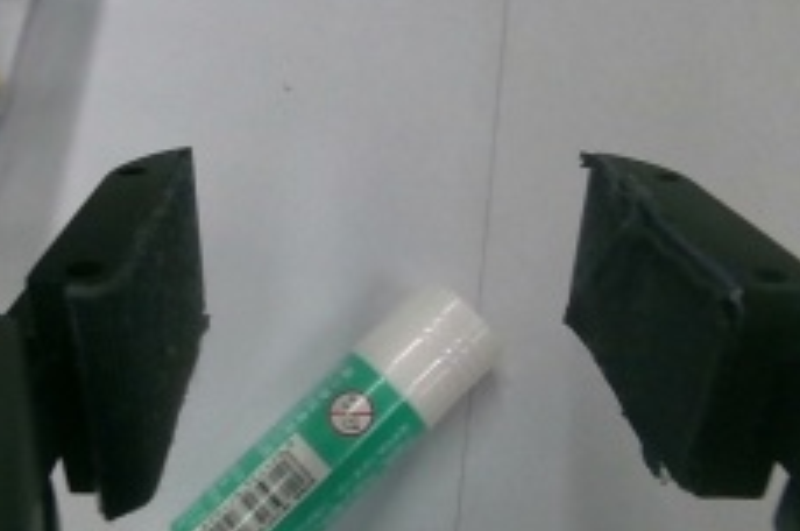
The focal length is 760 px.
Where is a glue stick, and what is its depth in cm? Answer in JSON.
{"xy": [413, 365], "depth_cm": 16.8}
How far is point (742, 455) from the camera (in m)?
0.085
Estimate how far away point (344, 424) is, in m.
0.165
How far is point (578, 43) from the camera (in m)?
0.216
